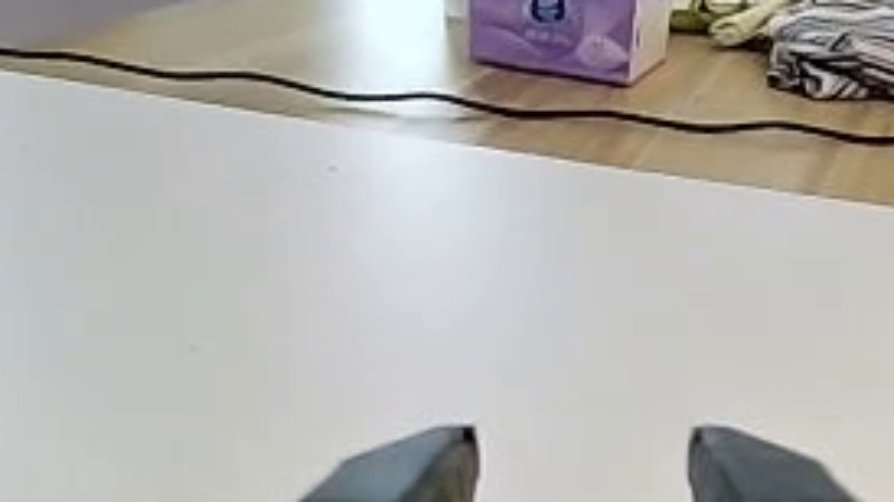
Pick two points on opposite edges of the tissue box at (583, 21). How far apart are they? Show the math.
True size ≈ 13.8 cm
Edges: (472, 11), (667, 30)
Apparent size = √((667 − 472)² + (30 − 11)²) = 196 px
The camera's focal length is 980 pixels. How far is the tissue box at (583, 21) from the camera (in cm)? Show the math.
Depth = focal length × true size / apparent size = 980 × 13.8 / 196 = 69.0 cm
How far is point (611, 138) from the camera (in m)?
0.560
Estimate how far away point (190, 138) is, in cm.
47.8
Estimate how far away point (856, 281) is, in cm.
37.4
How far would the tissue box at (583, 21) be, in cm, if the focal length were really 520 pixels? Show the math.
Depth = focal length × true size / apparent size = 520 × 13.8 / 196 = 36.6 cm
